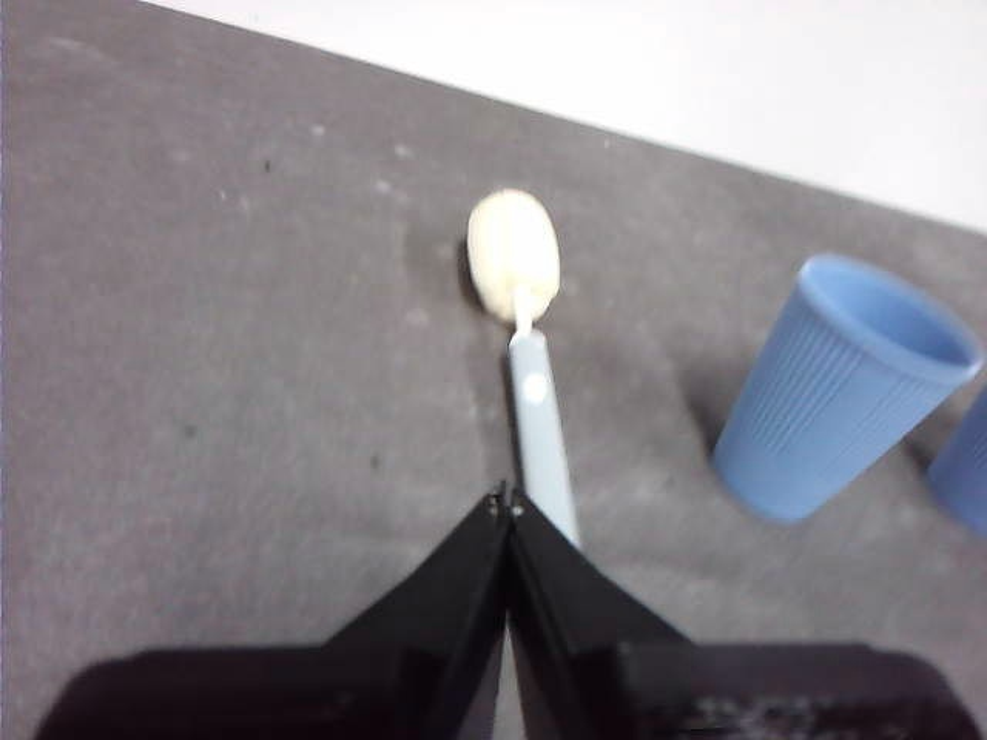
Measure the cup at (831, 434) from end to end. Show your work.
Physical size ≈ 12.7 cm
Opposite edges: (788, 521), (907, 284)
Apparent size = √((907 - 788)² + (521 - 284)²) = 265 px
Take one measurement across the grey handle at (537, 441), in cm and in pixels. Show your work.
Physical size ≈ 1.9 cm
Opposite edges: (520, 444), (562, 437)
Apparent size = √((562 - 520)² + (444 - 437)²) = 43 px
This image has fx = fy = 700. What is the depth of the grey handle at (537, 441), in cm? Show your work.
Depth = focal length × physical size / apparent size = 700 × 1.9 / 43 = 30.9 cm
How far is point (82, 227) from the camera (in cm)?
34.8
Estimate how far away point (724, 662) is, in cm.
5.6
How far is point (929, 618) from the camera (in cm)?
32.8
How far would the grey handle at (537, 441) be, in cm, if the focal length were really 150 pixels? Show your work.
Depth = focal length × physical size / apparent size = 150 × 1.9 / 43 = 6.6 cm
